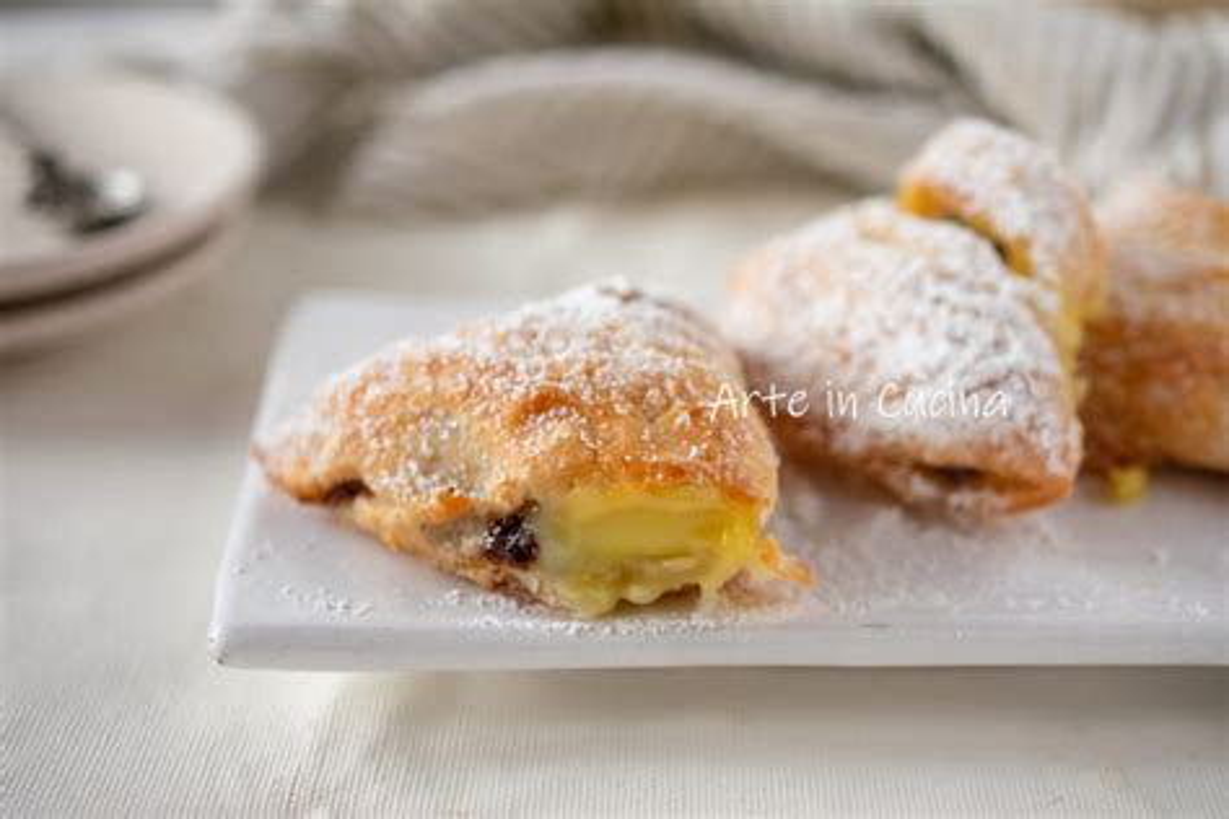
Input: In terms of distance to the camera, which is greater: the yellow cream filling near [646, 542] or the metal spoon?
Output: The metal spoon is further away.
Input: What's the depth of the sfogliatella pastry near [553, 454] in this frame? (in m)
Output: That's 0.443 m.
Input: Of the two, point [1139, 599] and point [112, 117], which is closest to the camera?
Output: Looks like point [1139, 599].
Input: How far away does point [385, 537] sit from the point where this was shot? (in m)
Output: 0.460 m or so.
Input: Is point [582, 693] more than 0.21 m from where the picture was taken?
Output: Yes.
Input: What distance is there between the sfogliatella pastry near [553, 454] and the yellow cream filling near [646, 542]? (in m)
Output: Close to 0.025 m.
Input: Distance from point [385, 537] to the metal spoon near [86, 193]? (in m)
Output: I get 0.230 m.
